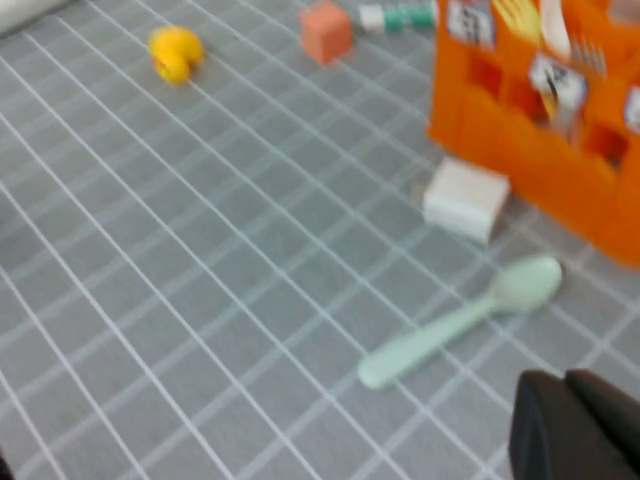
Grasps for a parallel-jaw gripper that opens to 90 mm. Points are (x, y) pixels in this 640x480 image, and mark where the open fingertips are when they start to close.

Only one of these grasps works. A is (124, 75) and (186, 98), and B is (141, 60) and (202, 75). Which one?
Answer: B

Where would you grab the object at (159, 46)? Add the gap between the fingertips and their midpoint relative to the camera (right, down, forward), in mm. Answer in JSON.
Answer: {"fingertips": [[142, 52], [212, 73]], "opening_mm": 84, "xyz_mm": [-140, -189, 604]}

